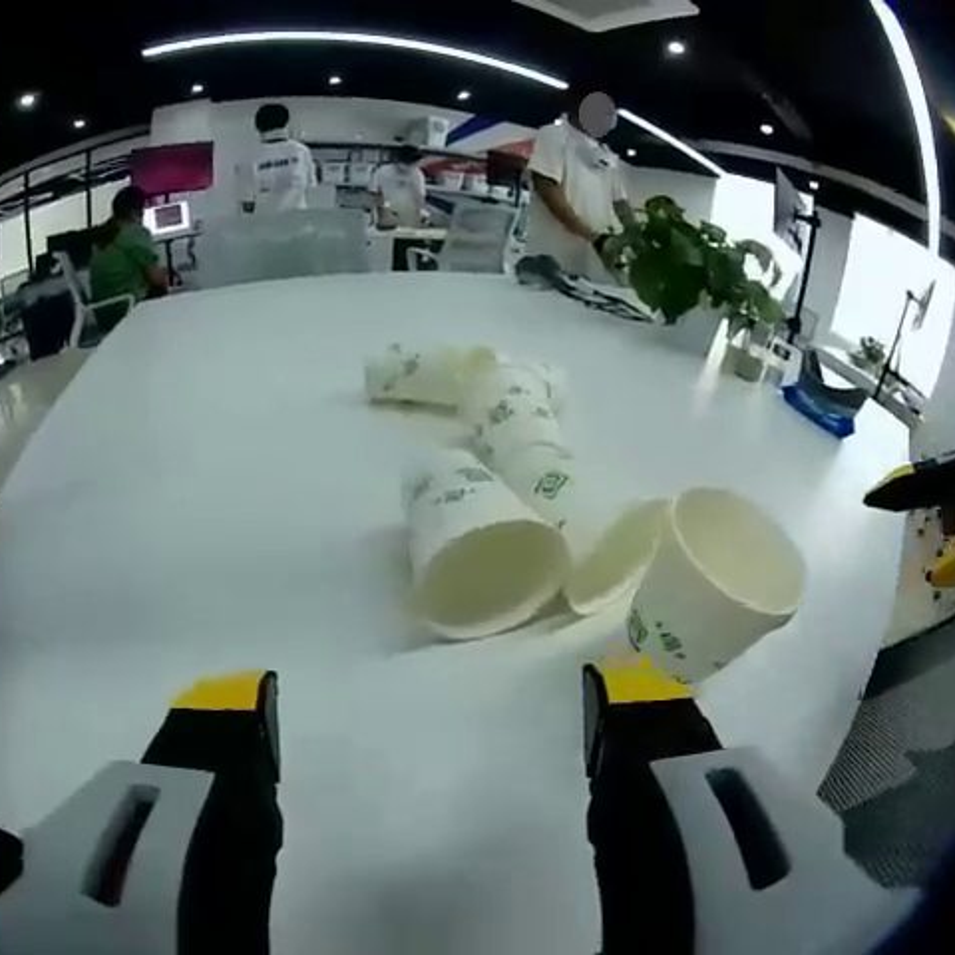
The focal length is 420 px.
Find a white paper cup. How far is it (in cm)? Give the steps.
Pixel: (412, 377)
Opposite edges: (427, 404), (429, 348)
Apparent span = √((429 − 427)² + (404 − 348)²) = 56 px
Physical span ≈ 5.0 cm
Distance = focal length × physical span ÷ apparent span = 420 × 5.0 ÷ 56 = 37.5 cm
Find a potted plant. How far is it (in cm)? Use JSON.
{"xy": [683, 267], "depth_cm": 60.4}
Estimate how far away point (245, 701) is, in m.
0.087
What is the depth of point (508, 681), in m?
0.181
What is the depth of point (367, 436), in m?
0.347
